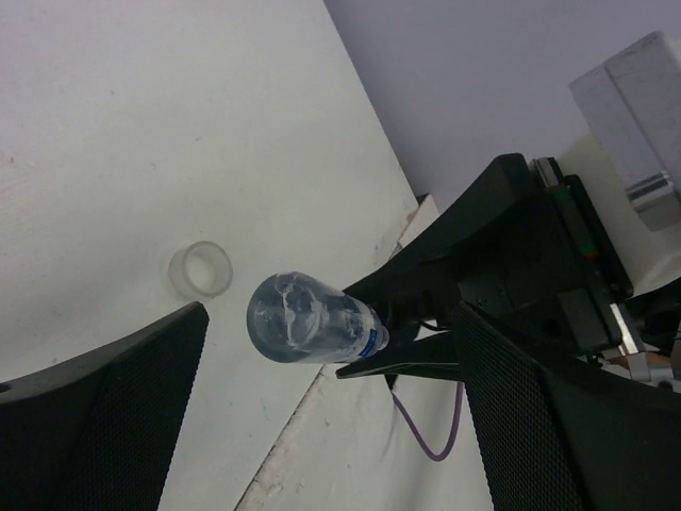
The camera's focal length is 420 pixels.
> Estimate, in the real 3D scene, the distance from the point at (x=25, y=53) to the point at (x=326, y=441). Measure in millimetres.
424 millimeters
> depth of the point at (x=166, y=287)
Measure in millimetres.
338 millimeters
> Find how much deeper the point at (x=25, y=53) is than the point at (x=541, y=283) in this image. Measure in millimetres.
132 millimeters
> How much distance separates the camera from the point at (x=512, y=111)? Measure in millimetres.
684 millimeters
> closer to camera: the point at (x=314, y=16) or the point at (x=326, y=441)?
The point at (x=326, y=441)
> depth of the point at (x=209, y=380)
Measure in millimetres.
350 millimeters
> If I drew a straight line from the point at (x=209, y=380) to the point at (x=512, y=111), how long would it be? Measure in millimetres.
621 millimeters
